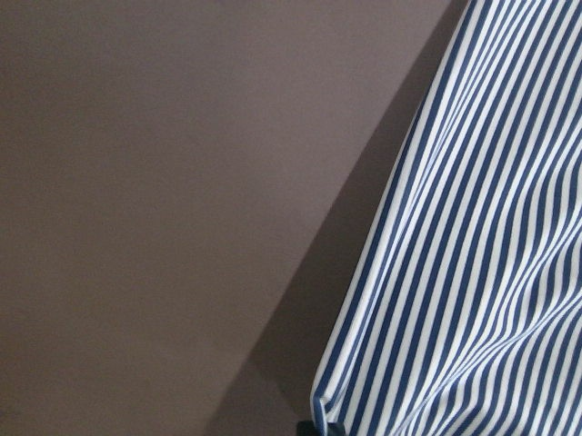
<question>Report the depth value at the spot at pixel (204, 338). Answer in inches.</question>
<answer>Somewhere near 7.5 inches.</answer>
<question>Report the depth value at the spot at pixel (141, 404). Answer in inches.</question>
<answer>Somewhere near 7.3 inches.</answer>
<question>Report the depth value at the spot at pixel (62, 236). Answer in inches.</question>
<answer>Somewhere near 7.4 inches.</answer>
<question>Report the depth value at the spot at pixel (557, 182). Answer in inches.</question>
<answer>Somewhere near 7.8 inches.</answer>
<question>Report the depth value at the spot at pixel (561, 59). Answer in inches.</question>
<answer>Somewhere near 8.0 inches.</answer>
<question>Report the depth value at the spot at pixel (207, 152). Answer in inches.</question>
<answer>Somewhere near 7.6 inches.</answer>
